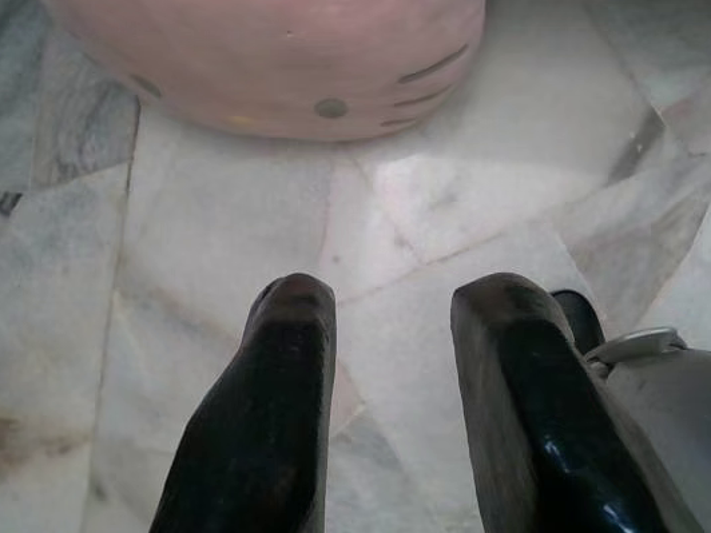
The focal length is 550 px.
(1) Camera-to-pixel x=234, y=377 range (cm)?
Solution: It's about 6.6 cm away.
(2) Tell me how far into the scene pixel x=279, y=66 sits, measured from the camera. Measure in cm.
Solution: 45.3 cm.
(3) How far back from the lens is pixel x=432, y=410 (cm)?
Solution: Roughly 63.8 cm from the viewpoint.
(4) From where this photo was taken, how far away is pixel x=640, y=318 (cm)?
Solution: The depth is 61.1 cm.
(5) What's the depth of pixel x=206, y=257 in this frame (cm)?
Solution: About 68.4 cm.
